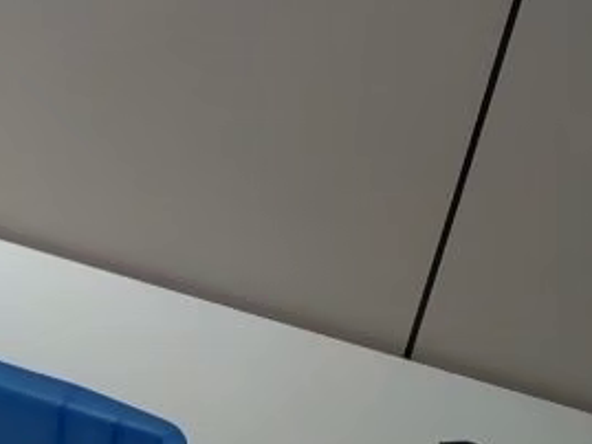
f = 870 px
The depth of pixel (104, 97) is 51.0 centimeters.
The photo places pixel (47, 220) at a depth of 55.4 centimeters.
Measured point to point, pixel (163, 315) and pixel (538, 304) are 21.8 centimeters apart.
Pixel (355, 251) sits 51.9 centimeters from the camera.
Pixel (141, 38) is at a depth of 49.0 centimeters.
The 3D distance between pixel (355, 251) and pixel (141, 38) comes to 17.5 centimeters.
